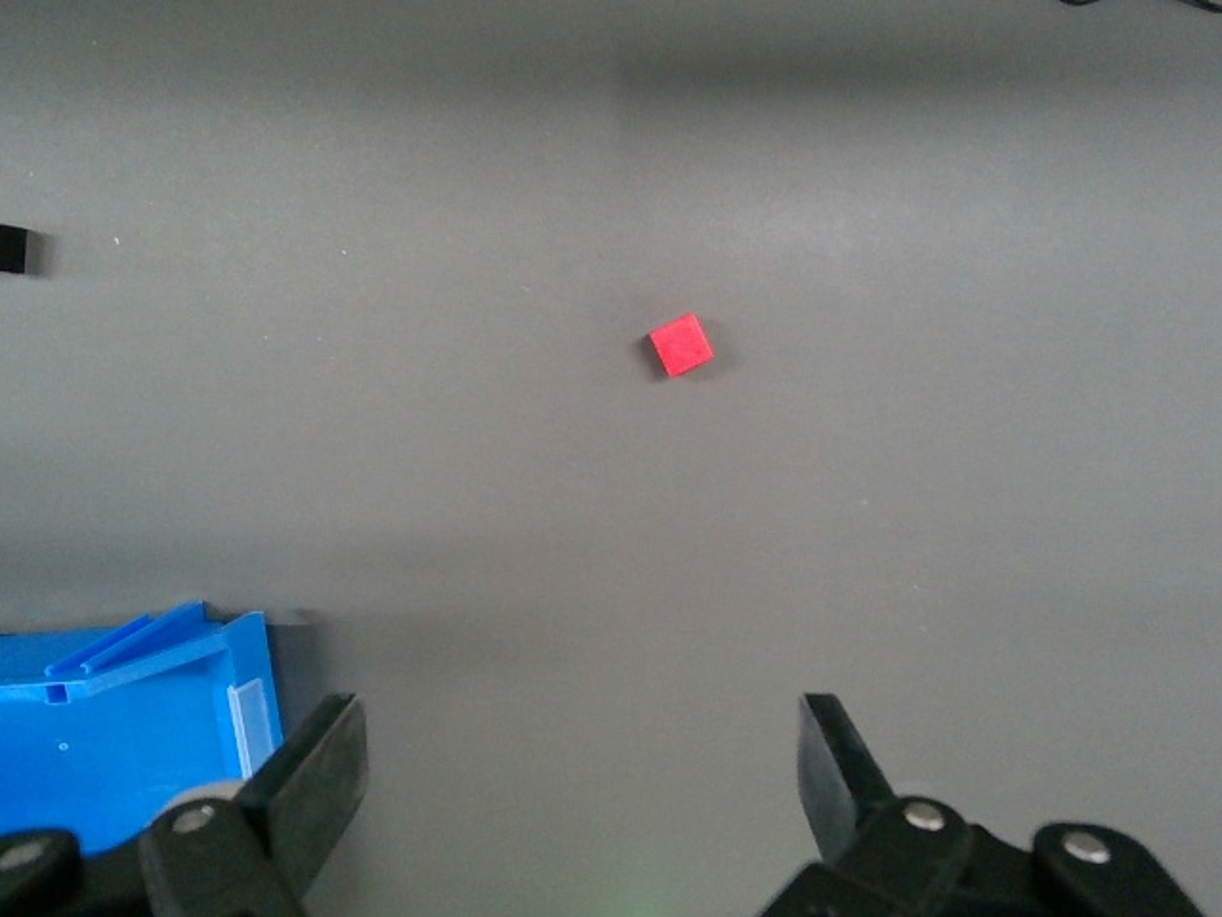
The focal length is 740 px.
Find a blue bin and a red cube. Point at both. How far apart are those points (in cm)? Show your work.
Blue bin: pixel (136, 700), depth ≈ 62.8 cm
Red cube: pixel (680, 346), depth ≈ 54.2 cm
Difference in the image plane ≈ 54.2 cm
Depth difference = 62.8 - 54.2 = 8.6 cm
Distance = √(difference in the image plane² + depth difference²) = √(54.2² + 8.6²) = 54.9 cm
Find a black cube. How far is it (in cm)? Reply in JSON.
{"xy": [14, 249], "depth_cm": 56.7}
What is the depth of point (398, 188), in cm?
55.7
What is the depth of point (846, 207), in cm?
55.2
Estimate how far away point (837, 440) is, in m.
0.586
